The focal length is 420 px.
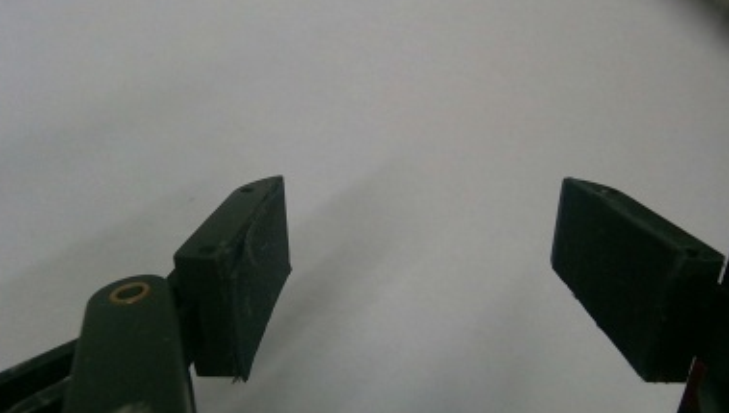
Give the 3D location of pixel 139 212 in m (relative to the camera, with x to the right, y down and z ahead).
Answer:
(-0.075, 0.002, 0.142)

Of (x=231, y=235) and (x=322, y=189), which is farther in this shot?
(x=322, y=189)

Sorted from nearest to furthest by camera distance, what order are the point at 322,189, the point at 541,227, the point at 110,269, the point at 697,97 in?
1. the point at 110,269
2. the point at 322,189
3. the point at 541,227
4. the point at 697,97

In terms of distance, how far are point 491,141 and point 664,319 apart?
0.459ft

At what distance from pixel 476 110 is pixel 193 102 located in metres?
0.131

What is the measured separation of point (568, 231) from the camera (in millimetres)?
104

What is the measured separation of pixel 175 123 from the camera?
6.28 inches

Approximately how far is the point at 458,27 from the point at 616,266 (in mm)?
188

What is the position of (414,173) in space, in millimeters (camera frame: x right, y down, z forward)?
(22, -14, 180)

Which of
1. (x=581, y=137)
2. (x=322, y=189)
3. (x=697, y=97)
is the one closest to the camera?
(x=322, y=189)

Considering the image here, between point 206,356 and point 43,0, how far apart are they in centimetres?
17.4

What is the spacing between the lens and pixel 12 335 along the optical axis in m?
0.118

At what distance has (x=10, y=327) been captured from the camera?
0.391ft

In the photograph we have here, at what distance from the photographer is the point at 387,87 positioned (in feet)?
0.649

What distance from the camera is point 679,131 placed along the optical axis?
0.250 m

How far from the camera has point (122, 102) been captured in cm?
15.7

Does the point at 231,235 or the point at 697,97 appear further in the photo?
the point at 697,97

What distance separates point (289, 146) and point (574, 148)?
0.149 meters

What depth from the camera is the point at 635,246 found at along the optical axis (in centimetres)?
7.8

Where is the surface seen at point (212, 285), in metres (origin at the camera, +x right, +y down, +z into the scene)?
(-0.024, 0.013, 0.068)

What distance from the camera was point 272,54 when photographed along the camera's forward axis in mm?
187

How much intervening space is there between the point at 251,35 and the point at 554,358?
188 millimetres
